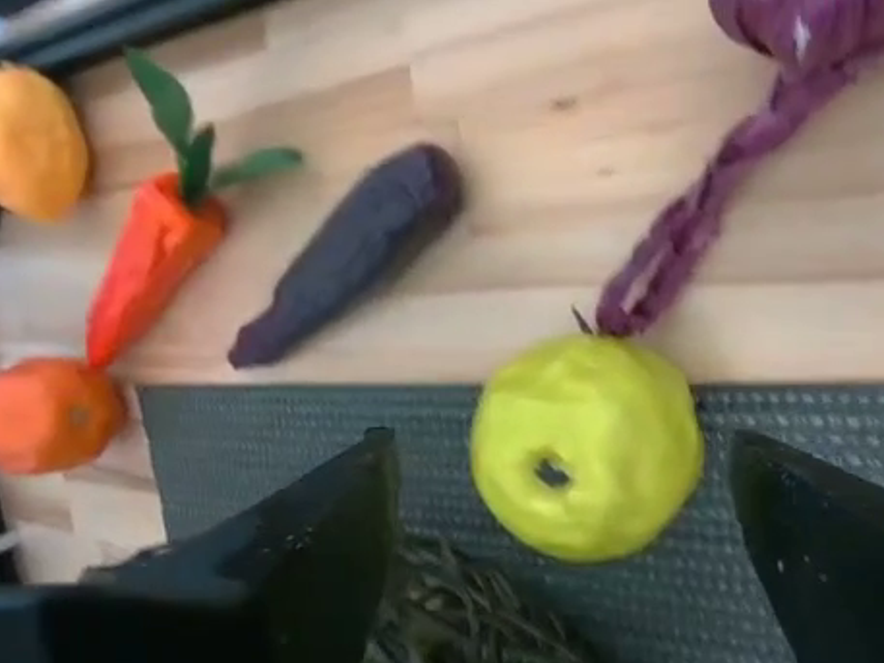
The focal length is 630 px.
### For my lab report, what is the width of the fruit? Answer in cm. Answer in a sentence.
That'd be about 7.6 cm.

